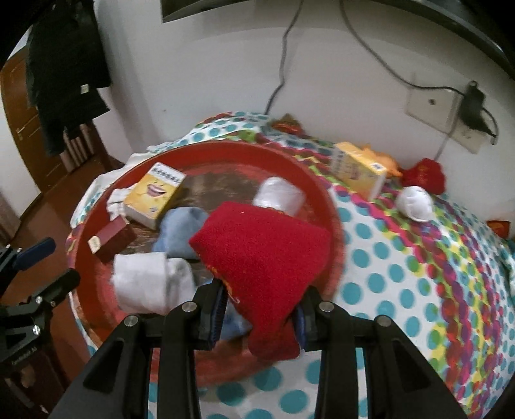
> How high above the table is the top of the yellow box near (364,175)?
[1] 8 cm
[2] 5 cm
[2]
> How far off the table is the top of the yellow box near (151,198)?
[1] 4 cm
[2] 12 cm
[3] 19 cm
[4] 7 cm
[1]
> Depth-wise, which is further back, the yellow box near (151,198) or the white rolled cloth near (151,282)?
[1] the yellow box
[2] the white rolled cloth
[1]
